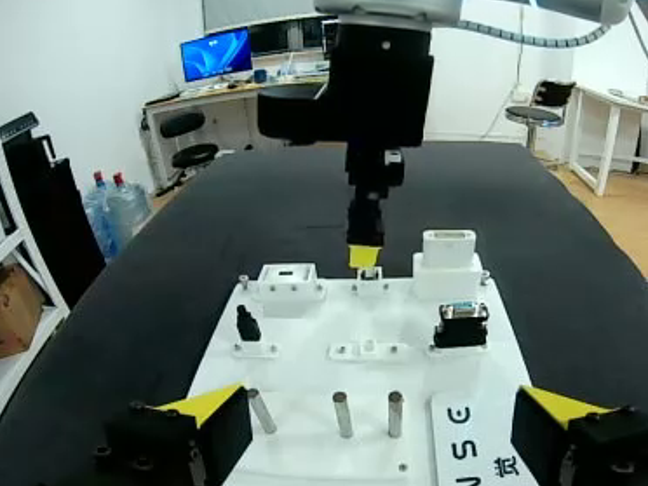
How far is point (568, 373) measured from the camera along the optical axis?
21.8 cm

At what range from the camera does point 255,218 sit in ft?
1.675

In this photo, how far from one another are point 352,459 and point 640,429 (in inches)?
6.86

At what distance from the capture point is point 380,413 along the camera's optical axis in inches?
8.57

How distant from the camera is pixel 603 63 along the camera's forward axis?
6.079ft

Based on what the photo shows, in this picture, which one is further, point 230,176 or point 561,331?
point 230,176

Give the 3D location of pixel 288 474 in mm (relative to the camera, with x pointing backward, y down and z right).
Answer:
(-188, 137, -26)

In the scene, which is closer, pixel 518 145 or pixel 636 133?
pixel 518 145

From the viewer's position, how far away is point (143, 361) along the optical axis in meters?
0.290

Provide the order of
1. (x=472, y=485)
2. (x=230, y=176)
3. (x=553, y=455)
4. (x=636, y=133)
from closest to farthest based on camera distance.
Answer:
(x=553, y=455), (x=472, y=485), (x=230, y=176), (x=636, y=133)

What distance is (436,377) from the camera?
0.240 meters

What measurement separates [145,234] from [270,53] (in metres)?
2.845

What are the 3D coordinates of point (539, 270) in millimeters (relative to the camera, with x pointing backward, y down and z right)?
(-333, 28, 221)

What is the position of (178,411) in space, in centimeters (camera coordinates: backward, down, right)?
(-8.3, 4.3, -3.9)

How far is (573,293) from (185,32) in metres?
3.396

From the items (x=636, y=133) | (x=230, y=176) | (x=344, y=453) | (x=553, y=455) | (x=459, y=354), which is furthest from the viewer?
(x=636, y=133)

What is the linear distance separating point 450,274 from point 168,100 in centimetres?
280.3

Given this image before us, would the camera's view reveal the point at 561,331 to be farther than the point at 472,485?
Yes

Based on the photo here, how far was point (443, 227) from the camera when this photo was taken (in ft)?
1.422

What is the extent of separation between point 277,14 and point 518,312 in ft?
10.893

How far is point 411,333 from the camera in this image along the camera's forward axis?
0.281m

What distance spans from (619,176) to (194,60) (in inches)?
146.71

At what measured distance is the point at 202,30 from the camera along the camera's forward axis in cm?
291.0
